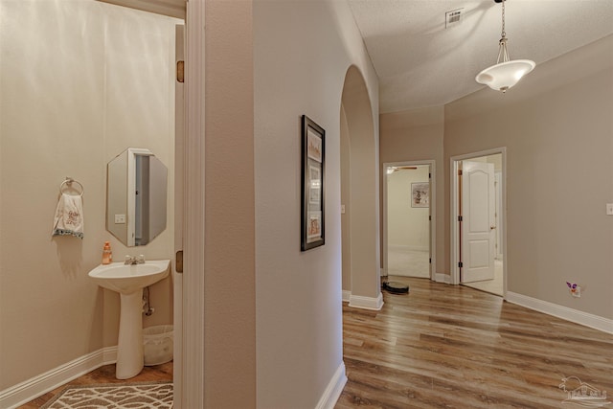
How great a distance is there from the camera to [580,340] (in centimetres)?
266

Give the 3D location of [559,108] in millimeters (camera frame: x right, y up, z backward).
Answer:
(2972, 1124, -3266)

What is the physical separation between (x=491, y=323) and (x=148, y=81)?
13.9 ft

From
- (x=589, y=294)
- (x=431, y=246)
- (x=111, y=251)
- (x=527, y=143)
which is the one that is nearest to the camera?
(x=111, y=251)

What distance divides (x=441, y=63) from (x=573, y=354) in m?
3.29

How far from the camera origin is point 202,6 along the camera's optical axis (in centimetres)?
105

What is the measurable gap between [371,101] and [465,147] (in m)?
2.17

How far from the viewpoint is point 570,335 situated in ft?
9.08

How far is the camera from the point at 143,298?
93.9 inches

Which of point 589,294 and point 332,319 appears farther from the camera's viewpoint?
point 589,294

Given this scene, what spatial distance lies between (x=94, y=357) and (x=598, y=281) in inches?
191

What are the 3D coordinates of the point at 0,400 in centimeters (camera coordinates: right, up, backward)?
(-192, -123, -174)

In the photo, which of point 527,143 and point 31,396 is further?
point 527,143

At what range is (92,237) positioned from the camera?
7.47 feet

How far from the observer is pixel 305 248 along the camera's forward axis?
1.41m

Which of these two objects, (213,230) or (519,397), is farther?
(519,397)

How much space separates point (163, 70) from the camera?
8.27 feet

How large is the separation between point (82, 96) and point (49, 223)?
102 centimetres

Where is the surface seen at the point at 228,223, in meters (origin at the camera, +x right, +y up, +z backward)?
(-0.29, -0.07, -1.03)

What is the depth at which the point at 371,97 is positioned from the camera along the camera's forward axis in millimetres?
3273

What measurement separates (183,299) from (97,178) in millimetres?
1880

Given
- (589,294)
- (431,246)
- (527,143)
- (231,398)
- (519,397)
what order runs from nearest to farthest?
(231,398) → (519,397) → (589,294) → (527,143) → (431,246)

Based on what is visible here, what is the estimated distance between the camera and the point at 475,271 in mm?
4715
